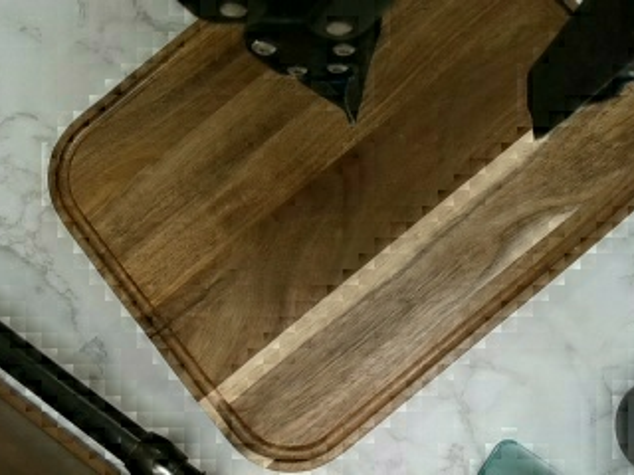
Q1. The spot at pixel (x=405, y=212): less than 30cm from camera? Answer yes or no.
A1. No.

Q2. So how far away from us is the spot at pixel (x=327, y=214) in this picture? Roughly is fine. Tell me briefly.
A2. Depth: 44cm.

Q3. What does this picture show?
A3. It shows a wooden cutting board with rounded corners lying on a pale marbled surface, with black gripper parts at the top.

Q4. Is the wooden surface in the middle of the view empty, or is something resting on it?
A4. It looks empty, with nothing resting on the part that can be seen.

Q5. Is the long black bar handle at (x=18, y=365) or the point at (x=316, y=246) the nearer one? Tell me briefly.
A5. The long black bar handle, it seems.

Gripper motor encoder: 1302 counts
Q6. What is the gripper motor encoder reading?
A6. 1302 counts

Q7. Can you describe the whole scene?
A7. A brown wooden cutting board with lighter streaks and a groove around its edge lies at an angle on a white and grey marbled surface. Black gripper parts reach in from the top, and a dark bar runs across the lower left corner. Part of a teal object shows at the bottom edge, and part of a dark object shows at the right edge.

